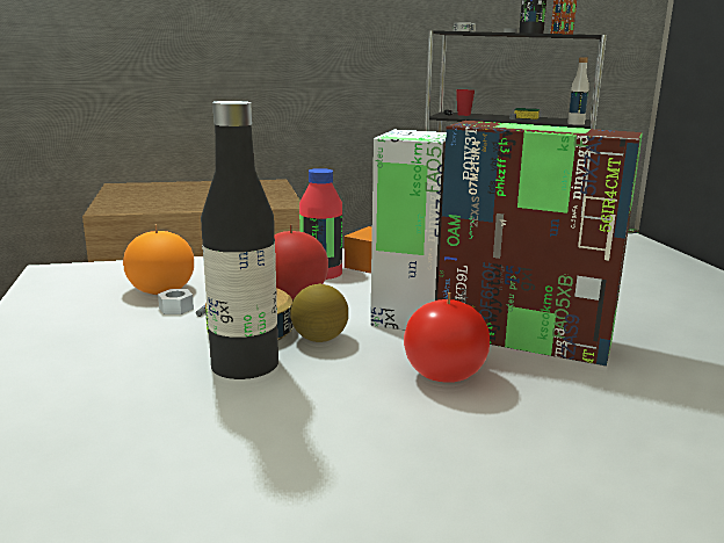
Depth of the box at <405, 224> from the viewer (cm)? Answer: Around 64.5 cm.
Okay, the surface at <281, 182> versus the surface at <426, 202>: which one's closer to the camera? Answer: The closer one is the surface at <426, 202>.
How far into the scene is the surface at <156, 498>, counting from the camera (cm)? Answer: Somewhere near 42.8 cm.
